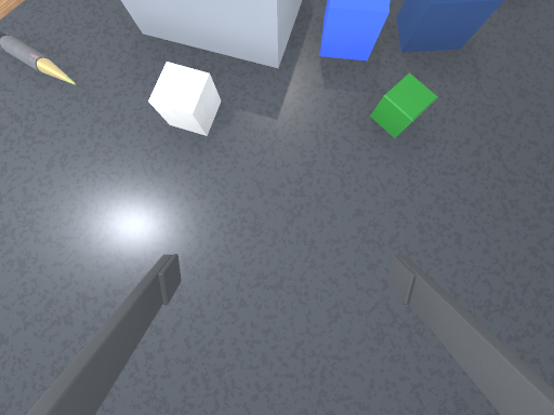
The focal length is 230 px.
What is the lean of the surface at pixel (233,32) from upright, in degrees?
around 0 degrees
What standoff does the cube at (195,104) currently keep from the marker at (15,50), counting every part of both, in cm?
around 10.5 cm
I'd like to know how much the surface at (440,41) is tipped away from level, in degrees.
around 90 degrees
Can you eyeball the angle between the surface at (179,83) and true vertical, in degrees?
around 90 degrees
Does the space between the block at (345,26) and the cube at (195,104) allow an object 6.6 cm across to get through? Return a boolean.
true
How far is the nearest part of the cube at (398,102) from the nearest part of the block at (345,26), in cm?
around 4.7 cm
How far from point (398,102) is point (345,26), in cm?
around 8.5 cm
